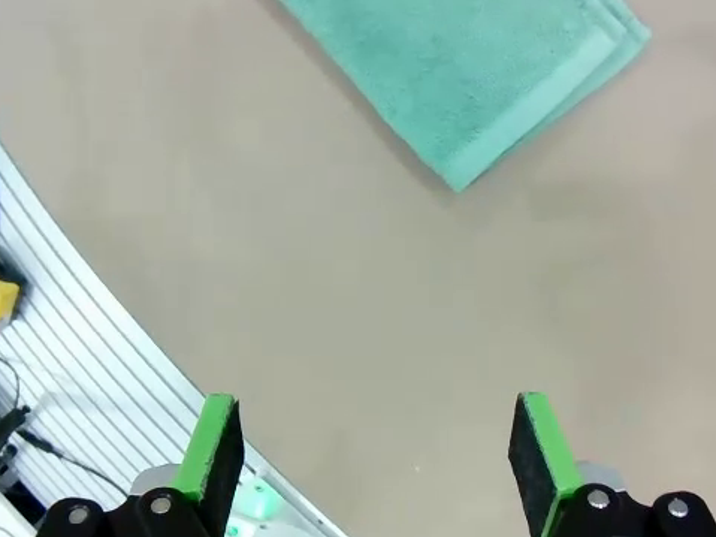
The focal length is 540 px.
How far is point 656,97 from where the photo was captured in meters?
0.309

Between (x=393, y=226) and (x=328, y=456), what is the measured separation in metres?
0.198

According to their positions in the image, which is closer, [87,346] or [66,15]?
[66,15]

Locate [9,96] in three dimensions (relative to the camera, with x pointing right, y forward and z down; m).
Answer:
(-0.301, 0.381, -0.148)

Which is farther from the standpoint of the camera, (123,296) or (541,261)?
(123,296)

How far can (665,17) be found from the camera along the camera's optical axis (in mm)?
292

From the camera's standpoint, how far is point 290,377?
16.02 inches

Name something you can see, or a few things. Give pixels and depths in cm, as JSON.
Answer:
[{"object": "green towel", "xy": [432, 30], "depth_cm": 32.0}]

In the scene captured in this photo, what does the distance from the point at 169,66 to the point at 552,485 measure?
36.3 centimetres

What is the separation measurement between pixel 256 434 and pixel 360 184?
0.223 m

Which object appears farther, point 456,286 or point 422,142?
point 456,286

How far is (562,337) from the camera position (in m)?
0.364

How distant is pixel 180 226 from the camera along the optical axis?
38.7cm

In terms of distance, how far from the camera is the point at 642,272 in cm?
34.2

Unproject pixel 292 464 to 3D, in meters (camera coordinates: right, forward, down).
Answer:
(-0.055, 0.430, 0.164)

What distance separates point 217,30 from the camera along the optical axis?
1.124 feet

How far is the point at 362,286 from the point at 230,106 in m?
0.156

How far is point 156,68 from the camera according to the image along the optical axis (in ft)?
1.169
